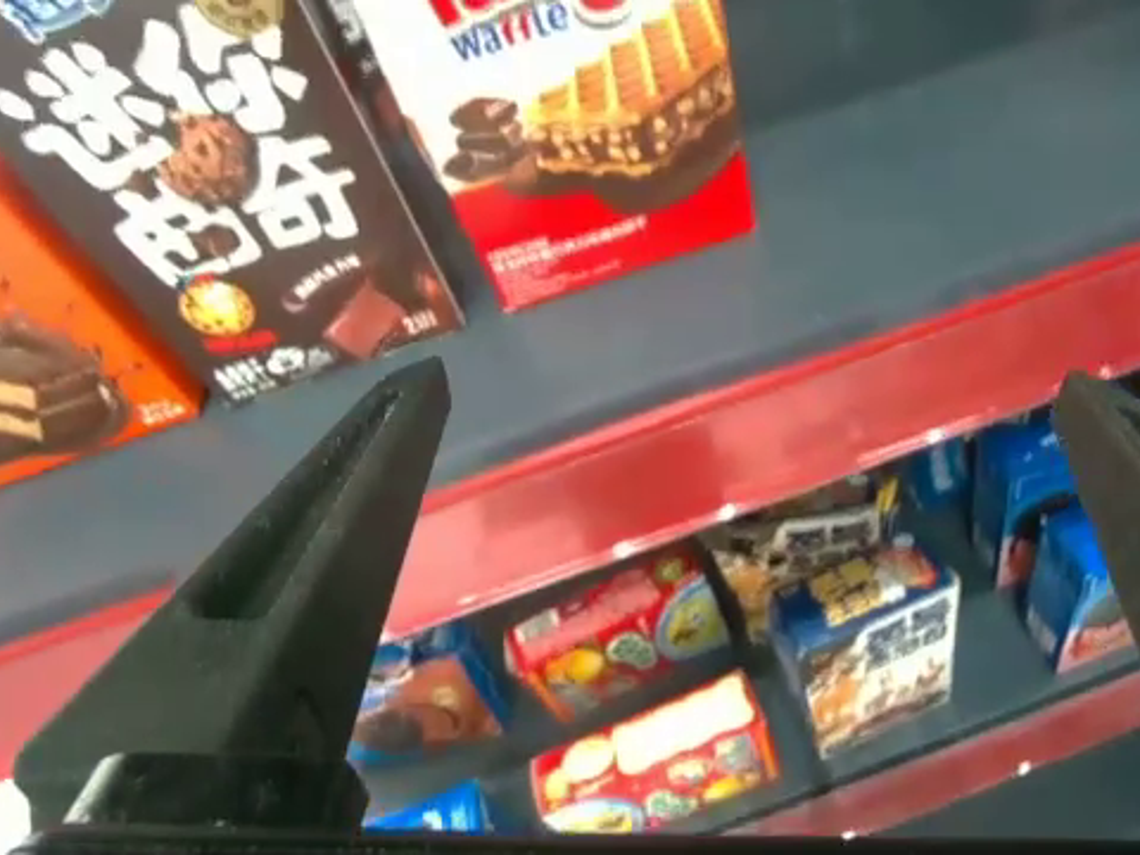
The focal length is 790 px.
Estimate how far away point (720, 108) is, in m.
0.250
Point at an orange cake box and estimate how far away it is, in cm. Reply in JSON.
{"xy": [53, 381], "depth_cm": 25.6}
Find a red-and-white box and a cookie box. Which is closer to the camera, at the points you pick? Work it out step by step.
Red-and-white box: pixel (564, 96), depth ≈ 23.4 cm
Cookie box: pixel (602, 642), depth ≈ 55.8 cm
Comparison: 23.4 < 55.8
Closer: red-and-white box
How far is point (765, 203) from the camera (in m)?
0.299
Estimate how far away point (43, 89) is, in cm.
19.8
